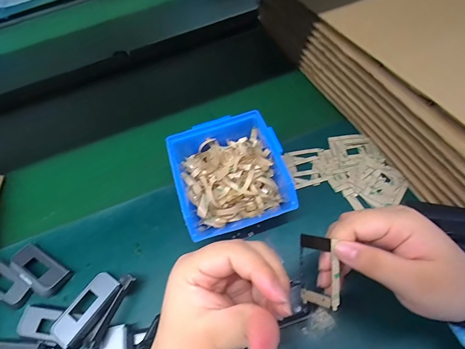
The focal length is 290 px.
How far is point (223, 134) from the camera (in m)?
0.327
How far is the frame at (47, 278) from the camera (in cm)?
34.3
